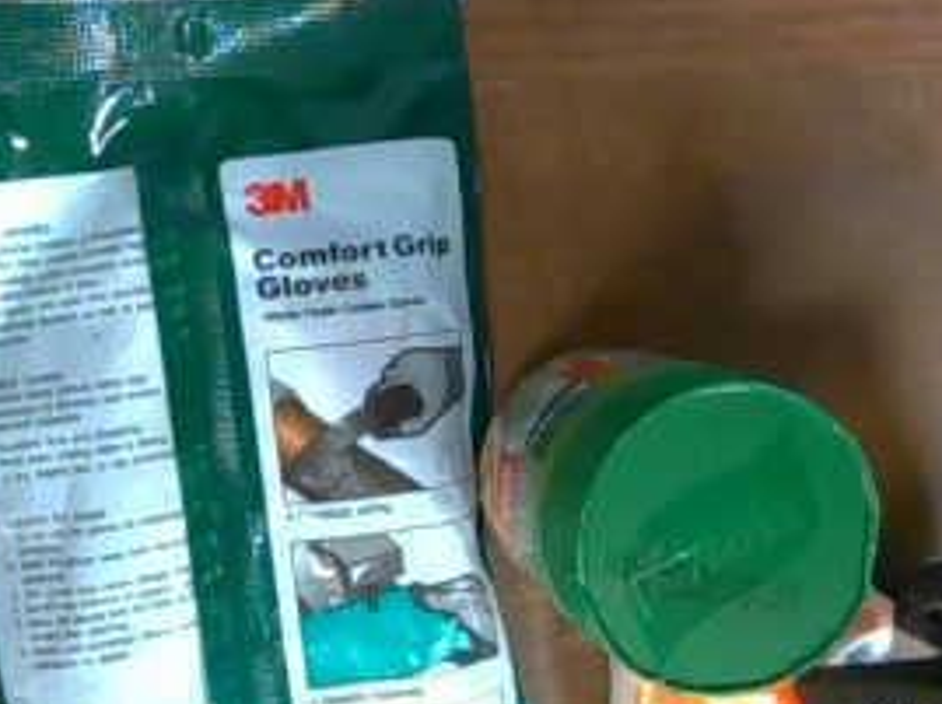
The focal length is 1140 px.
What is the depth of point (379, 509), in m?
0.285
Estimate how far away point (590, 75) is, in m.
0.299
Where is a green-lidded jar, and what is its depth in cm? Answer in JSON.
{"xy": [698, 516], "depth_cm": 22.6}
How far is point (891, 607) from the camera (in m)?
0.316
